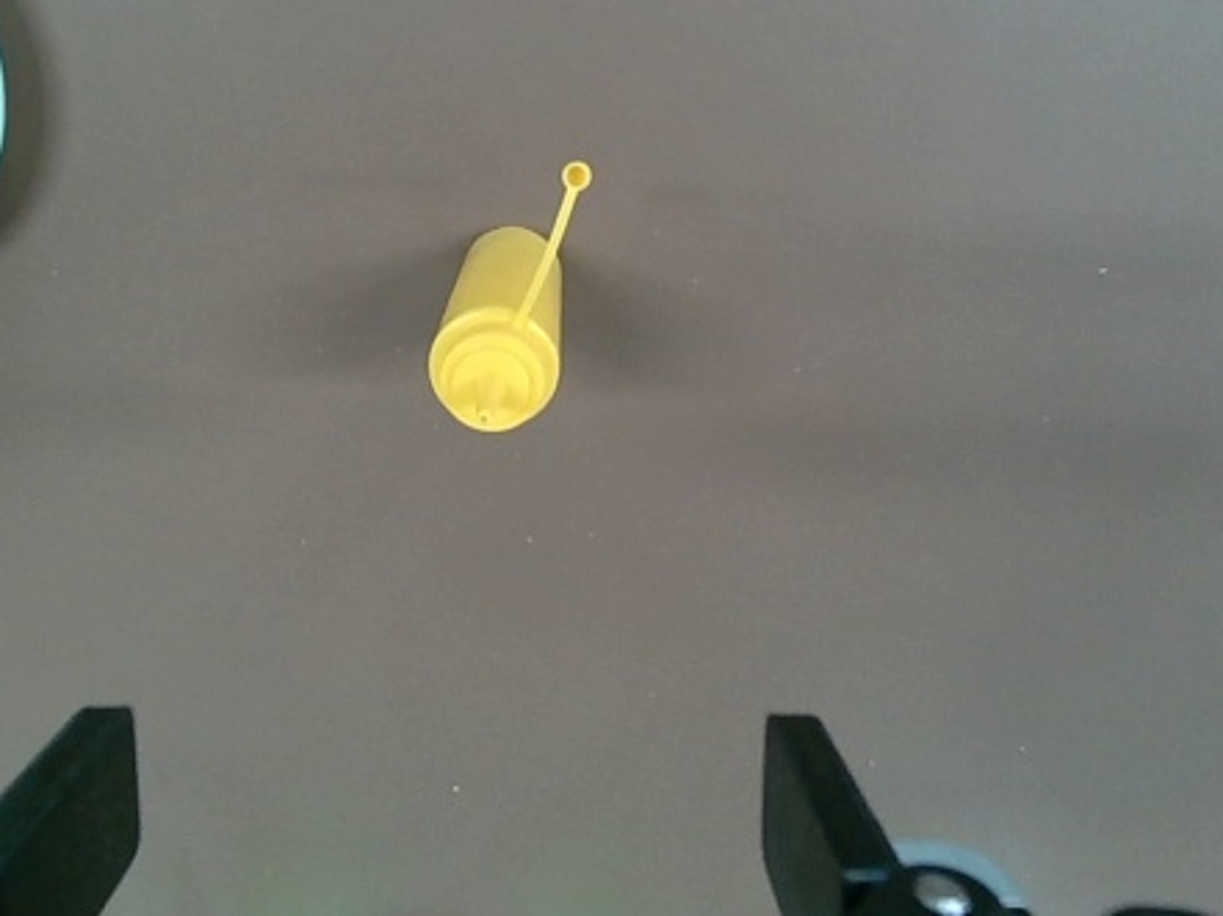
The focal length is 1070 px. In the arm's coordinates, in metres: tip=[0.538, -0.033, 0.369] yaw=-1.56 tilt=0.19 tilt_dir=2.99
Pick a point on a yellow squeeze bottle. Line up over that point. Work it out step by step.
Yellow squeeze bottle: at (496, 355)
Where the gripper would land: (509, 340)
Error right in the picture: about -0.005 m
Error up in the picture: about -0.005 m
Picture right, in the arm's axes = (cos(yaw), sin(yaw)) = (cos(-1.56), sin(-1.56)) = (0.011, -1.000)
Picture up, in the arm's axes = (-sin(yaw), cos(yaw)) = (1.000, 0.011)
Move = error right * picture right + error up * picture up = -0.005 * (0.011, -1.000) + (-0.005) * (1.000, 0.011) = (-0.005, 0.005) m
New position = tip + move = (0.538, -0.033) + (-0.005, 0.005) = (0.533, -0.028) m
Distance to move = sqrt((-0.005)^2 + 0.005^2) = 0.007 m
Lined up before moving (within 0.02 m)? 0.007 < 0.02, so yes
